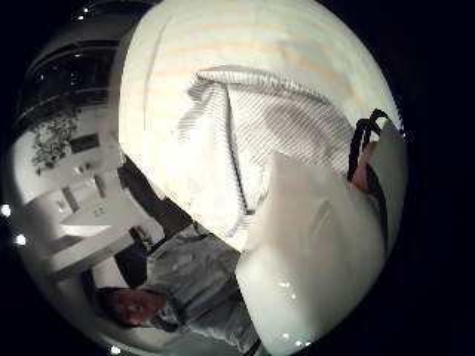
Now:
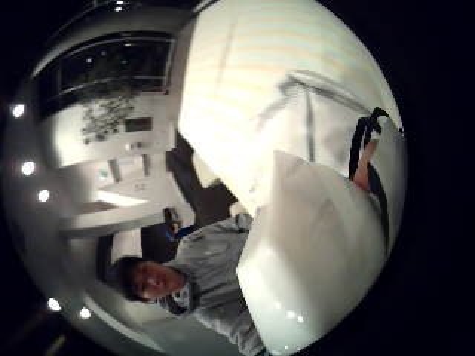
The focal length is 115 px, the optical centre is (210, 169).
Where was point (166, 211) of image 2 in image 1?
[133, 231]
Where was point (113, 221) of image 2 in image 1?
[86, 254]
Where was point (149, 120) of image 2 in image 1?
[94, 137]
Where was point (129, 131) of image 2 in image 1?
[76, 152]
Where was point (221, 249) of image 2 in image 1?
[187, 260]
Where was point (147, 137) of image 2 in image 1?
[95, 155]
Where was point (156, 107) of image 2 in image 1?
[99, 121]
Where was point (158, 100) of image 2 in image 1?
[100, 113]
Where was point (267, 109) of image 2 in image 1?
[184, 116]
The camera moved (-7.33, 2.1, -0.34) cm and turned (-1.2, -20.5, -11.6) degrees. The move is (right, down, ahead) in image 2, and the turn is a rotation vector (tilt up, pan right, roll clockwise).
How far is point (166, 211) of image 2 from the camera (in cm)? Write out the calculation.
Match in image 1: (133, 231)
Lens distortion: too large to triangulate
Depth: about 262.2 cm
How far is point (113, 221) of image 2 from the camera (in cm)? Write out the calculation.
Match in image 1: (86, 254)
Lens distortion: too large to triangulate
Depth: about 211.3 cm
